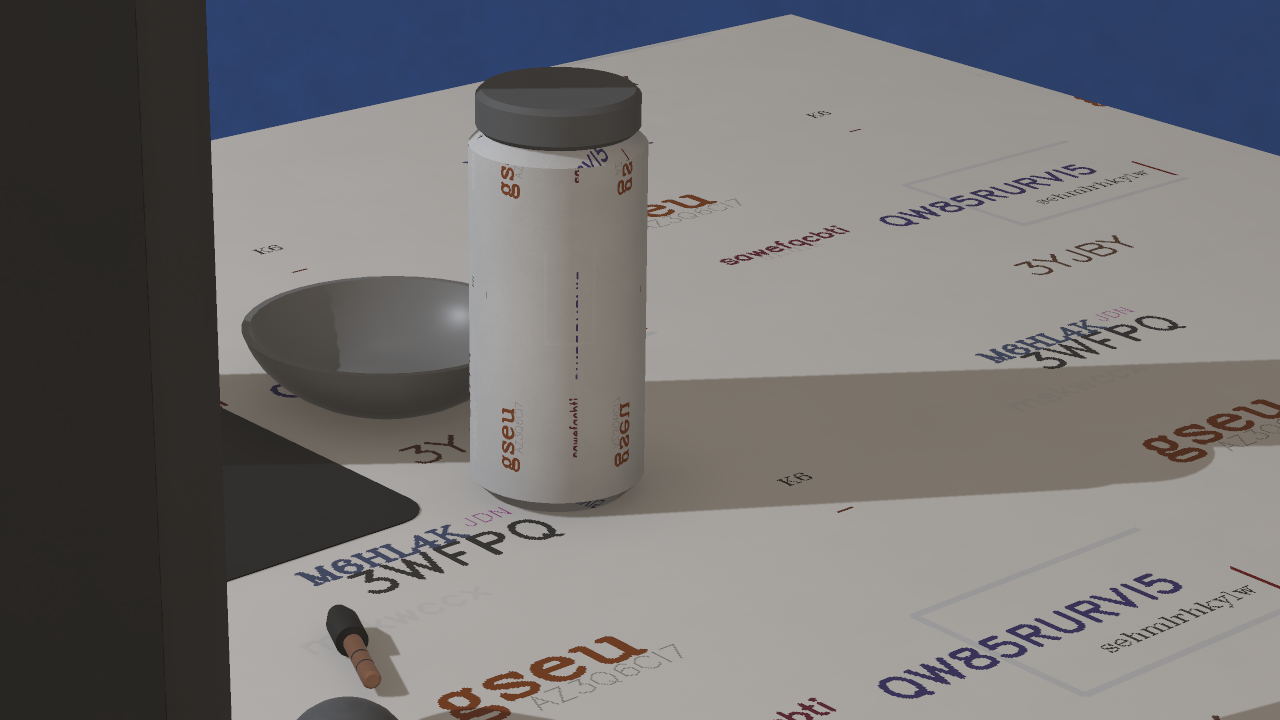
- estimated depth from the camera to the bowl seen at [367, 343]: 1.3m
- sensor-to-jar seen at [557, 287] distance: 1.1m
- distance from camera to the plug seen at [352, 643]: 1.1m
